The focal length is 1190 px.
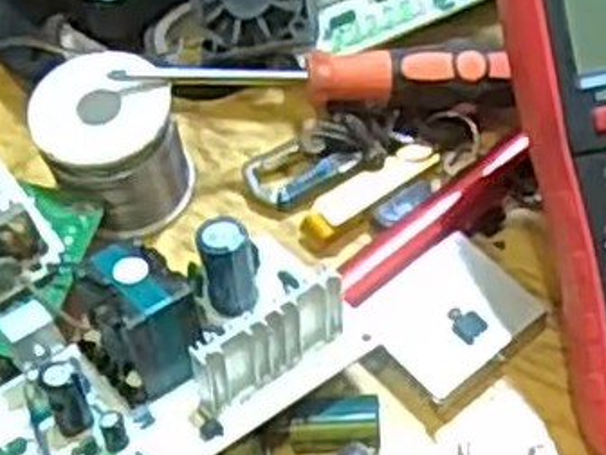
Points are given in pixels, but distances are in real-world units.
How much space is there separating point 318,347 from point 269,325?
0.093 feet

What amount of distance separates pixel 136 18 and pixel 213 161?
0.069m

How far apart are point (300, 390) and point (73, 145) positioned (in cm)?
12.7

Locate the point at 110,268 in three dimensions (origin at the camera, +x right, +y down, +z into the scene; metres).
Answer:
(-0.062, 0.013, 0.390)

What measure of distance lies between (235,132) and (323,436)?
14.9 centimetres

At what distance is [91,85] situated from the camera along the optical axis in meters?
0.454

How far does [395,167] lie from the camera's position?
0.472 meters

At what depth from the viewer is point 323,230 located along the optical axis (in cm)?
45.7

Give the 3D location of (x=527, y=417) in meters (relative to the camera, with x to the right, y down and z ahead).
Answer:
(0.079, 0.067, 0.414)

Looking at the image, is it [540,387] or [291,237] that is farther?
[291,237]

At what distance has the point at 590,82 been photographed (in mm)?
366

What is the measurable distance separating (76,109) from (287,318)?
12.5cm

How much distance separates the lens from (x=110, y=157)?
1.457 ft

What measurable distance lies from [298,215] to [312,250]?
0.66 inches

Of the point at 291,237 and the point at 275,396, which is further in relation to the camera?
the point at 291,237

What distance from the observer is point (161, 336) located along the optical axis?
38.5 centimetres

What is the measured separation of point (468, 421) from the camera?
1.371 ft

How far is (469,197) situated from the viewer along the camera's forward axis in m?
0.448

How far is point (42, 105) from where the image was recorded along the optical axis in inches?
17.83

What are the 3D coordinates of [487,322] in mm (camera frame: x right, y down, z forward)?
(66, 34, 419)
